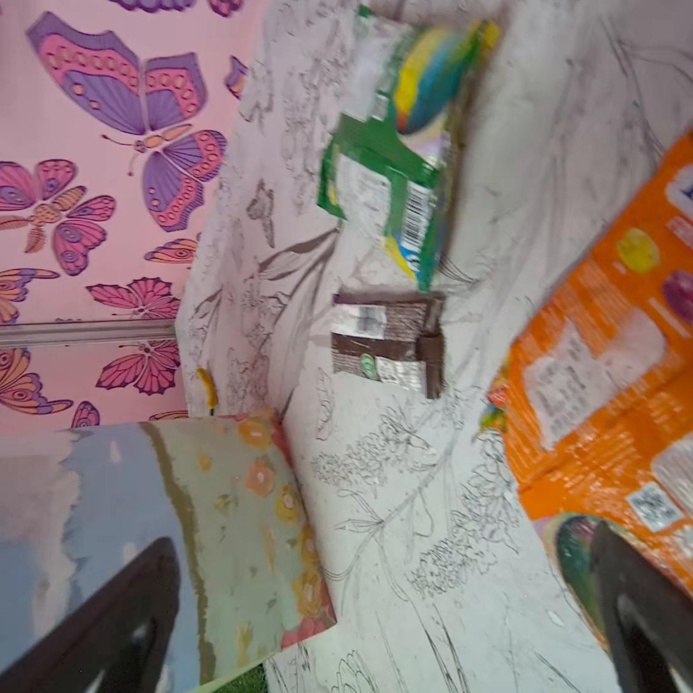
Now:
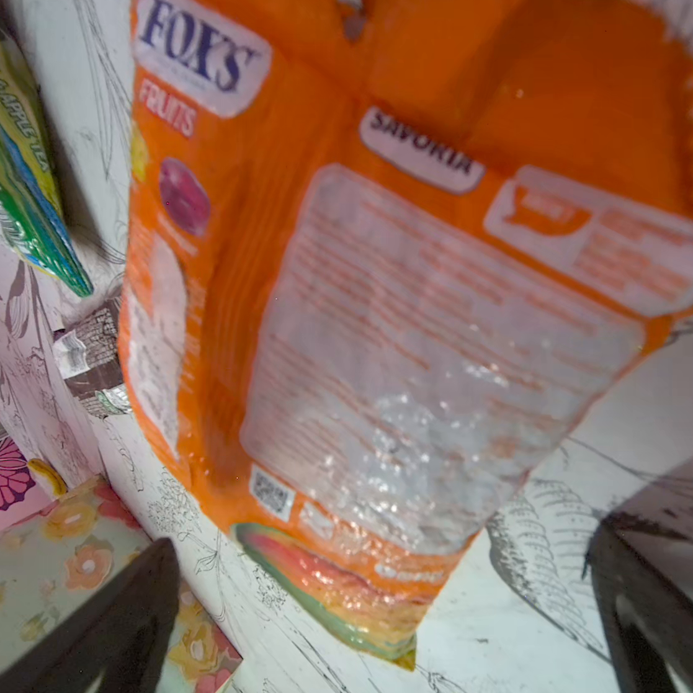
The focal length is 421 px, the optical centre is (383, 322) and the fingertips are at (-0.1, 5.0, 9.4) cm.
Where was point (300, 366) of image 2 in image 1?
out of view
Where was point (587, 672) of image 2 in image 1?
out of view
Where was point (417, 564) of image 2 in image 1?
out of view
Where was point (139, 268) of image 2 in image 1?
[598, 319]
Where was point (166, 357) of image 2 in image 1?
[600, 383]
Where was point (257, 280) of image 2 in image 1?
out of view
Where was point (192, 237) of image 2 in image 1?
[688, 326]
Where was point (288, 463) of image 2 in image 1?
out of view
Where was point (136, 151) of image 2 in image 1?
[642, 251]
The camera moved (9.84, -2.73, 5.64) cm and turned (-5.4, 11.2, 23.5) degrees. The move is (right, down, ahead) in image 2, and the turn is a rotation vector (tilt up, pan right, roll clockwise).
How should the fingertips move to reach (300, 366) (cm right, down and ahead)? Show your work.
Same point in image 1: out of view, so can't triangulate
Depth ≈ 8.3 cm
Right of the camera = (x − centre x) × depth / focal length = (300 − 383) × 8.3 / 421 = -1.6 cm
Down from the camera = (y − centre y) × depth / focal length = (366 − 322) × 8.3 / 421 = 0.9 cm
Offset = (right, down, depth) − fingertips = (-1.6, 0.9, 8.3) − (-0.1, 5.0, 9.4) = (-1.5, -4.1, -1.1) cm
Would the fingertips close on that exact spot? no
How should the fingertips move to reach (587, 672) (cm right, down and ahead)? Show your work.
Same point in image 1: out of view, so can't triangulate
Depth ≈ 11.4 cm
Right of the camera ≈ 5.5 cm
Down from the camera ≈ 8.9 cm
Offset = (right, down, depth) − fingertips = (5.5, 8.9, 11.4) − (-0.1, 5.0, 9.4) = (5.6, 3.9, 2.0) cm
Would the fingertips close on that exact spot? no
